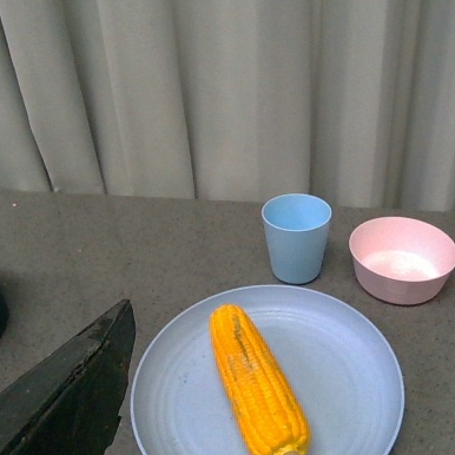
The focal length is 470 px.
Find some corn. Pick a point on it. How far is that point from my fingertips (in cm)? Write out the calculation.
Where the fingertips would meet: pixel (316, 311), depth ≈ 10.0 cm
Corn: pixel (257, 388), depth ≈ 35.6 cm
Ahead = object depth - fingertip depth = 35.6 - 10.0 = 25.6 cm
Right of the fingertips ≈ -2.5 cm
Down from the fingertips ≈ 11.6 cm
Distance = √(ahead² + right² + down²) = √(25.6² + (-2.5)² + 11.6²) = 28.2 cm
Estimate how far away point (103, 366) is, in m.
0.084
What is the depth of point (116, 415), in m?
0.090
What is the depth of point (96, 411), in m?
0.082
